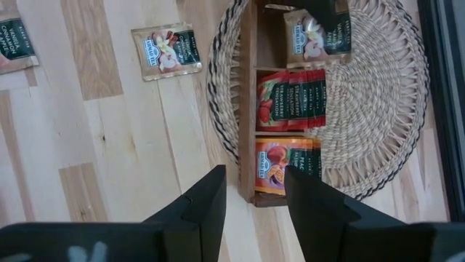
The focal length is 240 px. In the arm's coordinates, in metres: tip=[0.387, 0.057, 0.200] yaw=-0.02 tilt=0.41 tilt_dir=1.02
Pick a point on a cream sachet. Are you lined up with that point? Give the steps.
Cream sachet: at (318, 32)
Going straight down, the gripper lands at: (207, 144)
Gap right in the picture ~ 0.120 m
Gap up in the picture ~ 0.131 m
Picture right, in the arm's axes = (cos(yaw), sin(yaw)) = (cos(-0.02), sin(-0.02)) = (1.000, -0.020)
Picture up, in the arm's axes = (-sin(yaw), cos(yaw)) = (0.020, 1.000)
Move = gap right * picture right + gap up * picture up = 0.120 * (1.000, -0.020) + 0.131 * (0.020, 1.000) = (0.123, 0.129) m
New position = tip + move = (0.387, 0.057) + (0.123, 0.129) = (0.510, 0.186) m
Distance to move = sqrt(0.123**2 + 0.129**2) = 0.178 m
Lined up (within 0.02 m)? 0.178 >= 0.02, so no
